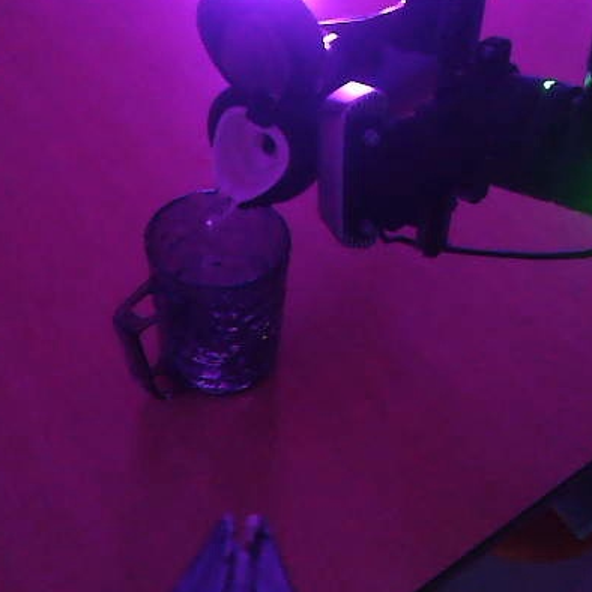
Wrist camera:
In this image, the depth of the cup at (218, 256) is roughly 16.2 inches.
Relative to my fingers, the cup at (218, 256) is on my left.
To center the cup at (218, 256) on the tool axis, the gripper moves 1.8 inches to the left and 4.5 inches down.
